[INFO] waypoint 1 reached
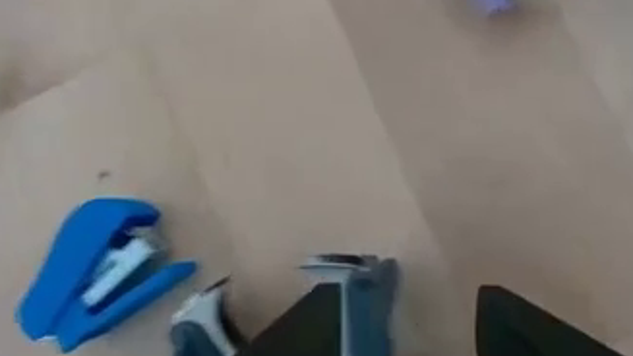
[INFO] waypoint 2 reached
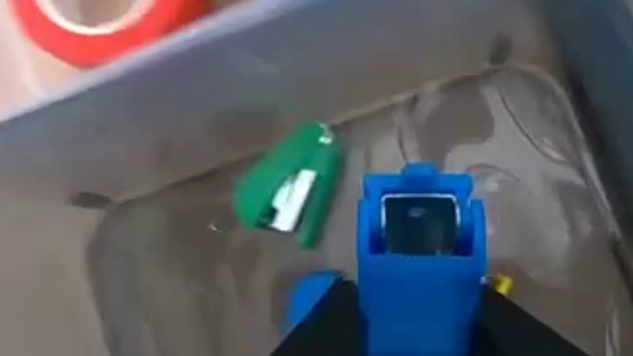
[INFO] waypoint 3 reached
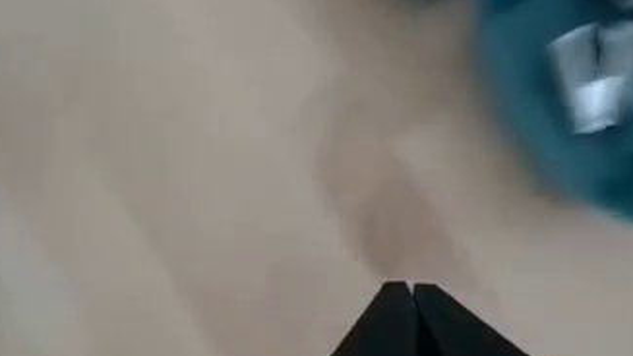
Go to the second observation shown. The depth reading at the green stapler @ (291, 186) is 20cm.
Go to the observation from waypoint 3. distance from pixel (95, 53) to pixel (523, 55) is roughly 24cm
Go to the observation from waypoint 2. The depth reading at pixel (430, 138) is 21cm.
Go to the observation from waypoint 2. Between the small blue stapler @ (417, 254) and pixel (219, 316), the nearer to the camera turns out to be the small blue stapler @ (417, 254).
